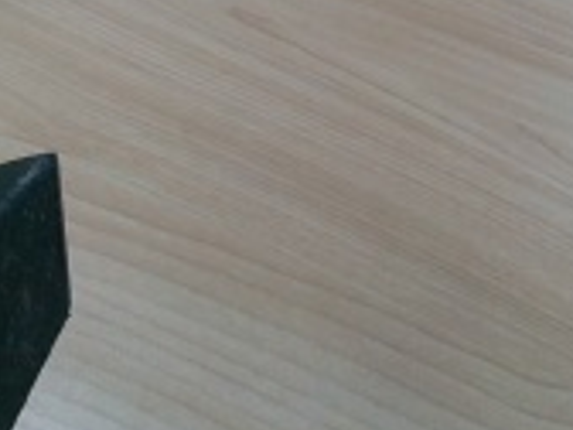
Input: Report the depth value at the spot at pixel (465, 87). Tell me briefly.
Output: Looking through the camera, the spot at pixel (465, 87) is about 278 millimeters away.
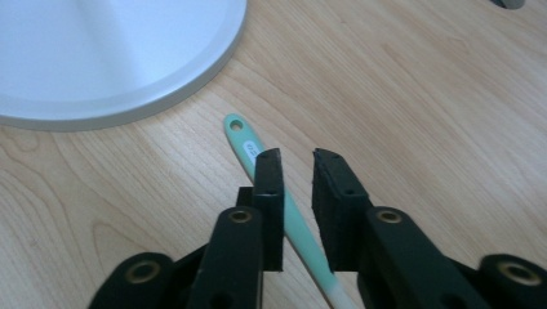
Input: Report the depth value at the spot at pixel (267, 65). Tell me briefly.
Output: Looking through the camera, the spot at pixel (267, 65) is about 189 millimeters away.
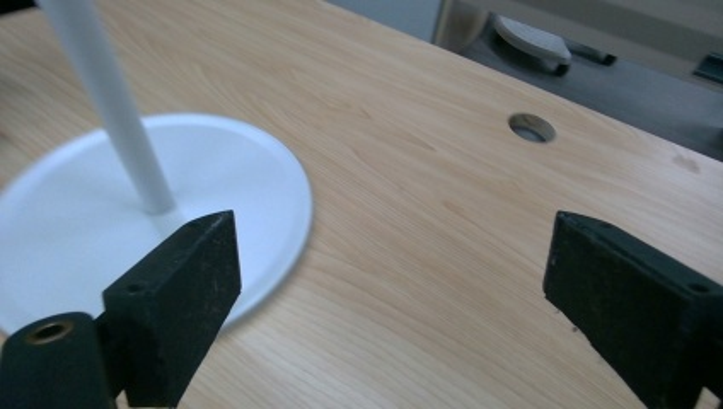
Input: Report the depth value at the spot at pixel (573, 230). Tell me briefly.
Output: Looking through the camera, the spot at pixel (573, 230) is about 87 millimeters away.
